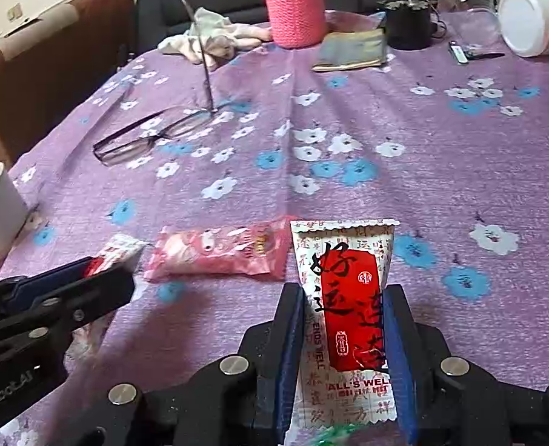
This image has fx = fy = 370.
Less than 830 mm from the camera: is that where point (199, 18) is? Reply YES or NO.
YES.
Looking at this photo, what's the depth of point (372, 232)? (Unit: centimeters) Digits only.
12.9
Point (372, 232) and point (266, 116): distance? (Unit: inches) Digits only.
9.4
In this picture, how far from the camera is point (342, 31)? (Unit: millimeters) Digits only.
467
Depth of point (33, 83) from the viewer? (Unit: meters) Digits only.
1.127
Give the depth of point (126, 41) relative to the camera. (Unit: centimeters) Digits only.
150.5
